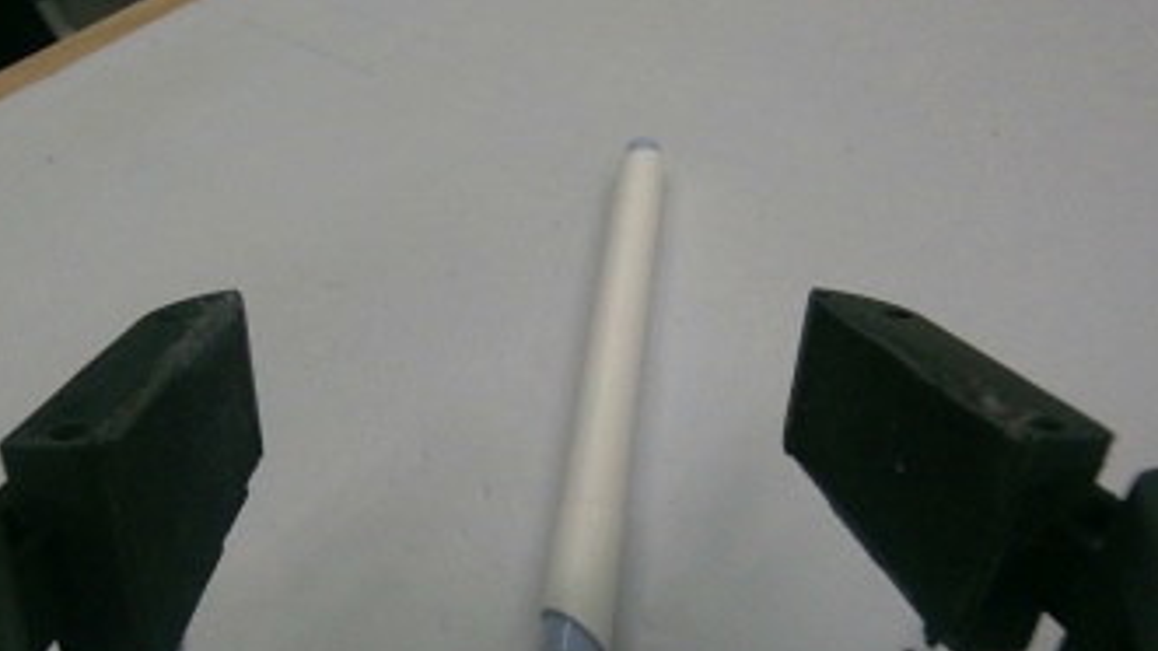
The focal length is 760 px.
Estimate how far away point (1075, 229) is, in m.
0.179
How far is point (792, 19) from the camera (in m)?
0.264
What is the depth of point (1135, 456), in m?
0.141
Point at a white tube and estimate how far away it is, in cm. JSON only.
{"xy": [582, 589], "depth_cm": 13.7}
